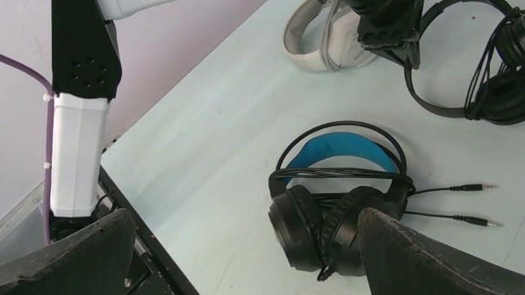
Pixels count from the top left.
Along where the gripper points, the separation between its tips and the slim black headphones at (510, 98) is 27 centimeters.
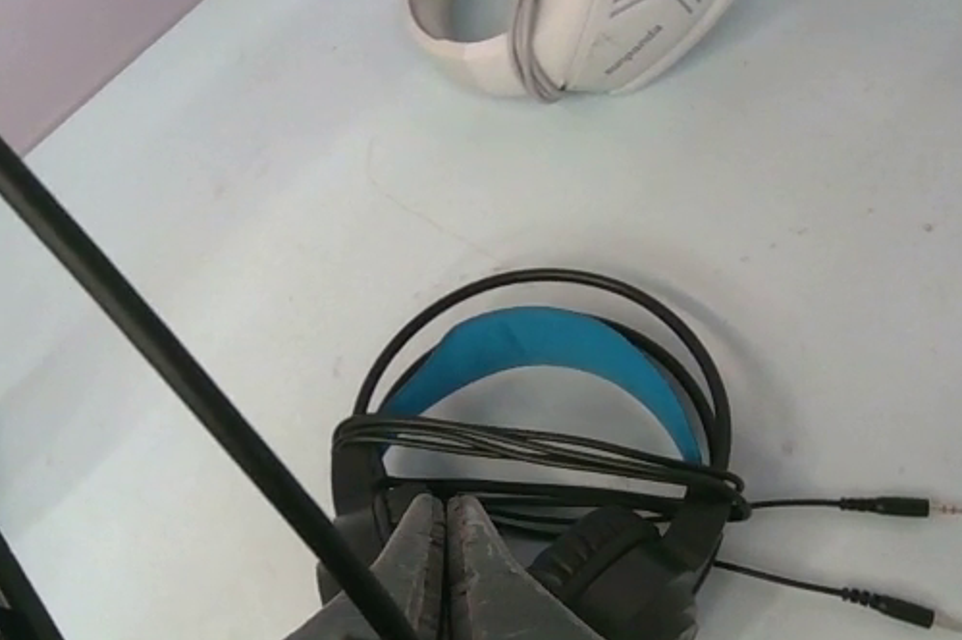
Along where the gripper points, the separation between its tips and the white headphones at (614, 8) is 34 centimeters.
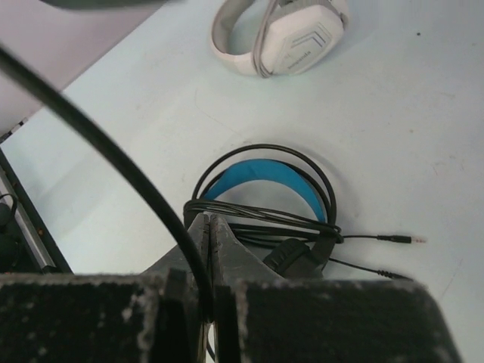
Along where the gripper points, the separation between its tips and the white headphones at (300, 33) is 33 centimeters.
